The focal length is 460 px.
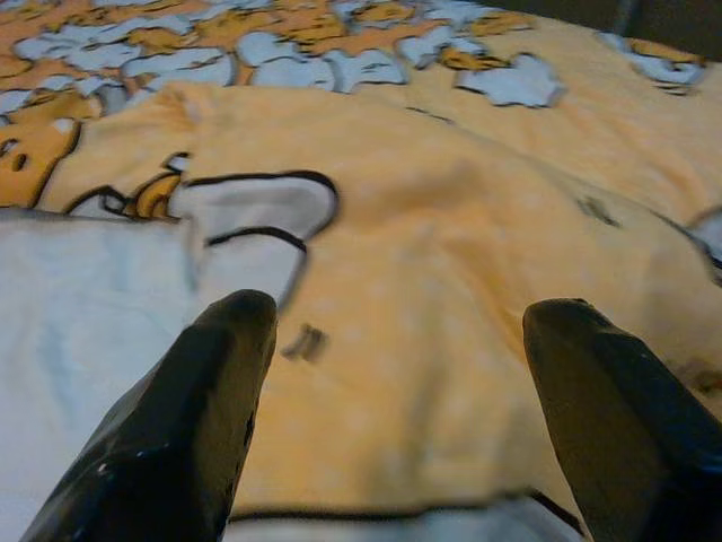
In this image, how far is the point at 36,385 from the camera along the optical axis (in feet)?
0.758

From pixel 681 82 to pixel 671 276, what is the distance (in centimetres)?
37.1

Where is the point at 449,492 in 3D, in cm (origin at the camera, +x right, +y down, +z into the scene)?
(4.2, 10.4, 21.6)

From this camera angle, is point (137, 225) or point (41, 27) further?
point (41, 27)

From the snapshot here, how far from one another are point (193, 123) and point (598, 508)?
0.366m

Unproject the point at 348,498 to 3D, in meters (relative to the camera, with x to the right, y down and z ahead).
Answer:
(-0.006, 0.097, 0.197)

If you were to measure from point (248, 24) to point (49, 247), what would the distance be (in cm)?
51.8

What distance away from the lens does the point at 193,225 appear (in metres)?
0.305

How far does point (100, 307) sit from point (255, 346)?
0.219 metres

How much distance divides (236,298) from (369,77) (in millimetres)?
453

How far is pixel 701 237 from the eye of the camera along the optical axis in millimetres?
345

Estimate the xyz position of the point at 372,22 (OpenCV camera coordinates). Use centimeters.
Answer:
(1.6, -36.5, 65.9)

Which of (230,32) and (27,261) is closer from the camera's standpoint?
(27,261)

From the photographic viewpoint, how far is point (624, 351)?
72 millimetres

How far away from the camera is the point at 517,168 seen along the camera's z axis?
281mm

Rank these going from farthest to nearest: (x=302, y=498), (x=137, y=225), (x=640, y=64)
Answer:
(x=640, y=64) > (x=137, y=225) > (x=302, y=498)

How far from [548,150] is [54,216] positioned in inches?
15.76

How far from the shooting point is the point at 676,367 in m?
0.288

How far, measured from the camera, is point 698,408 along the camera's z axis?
0.202 ft

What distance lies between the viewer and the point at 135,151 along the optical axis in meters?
0.345

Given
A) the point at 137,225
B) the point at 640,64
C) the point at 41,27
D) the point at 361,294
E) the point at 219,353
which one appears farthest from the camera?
the point at 41,27

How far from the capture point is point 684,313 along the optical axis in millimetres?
269
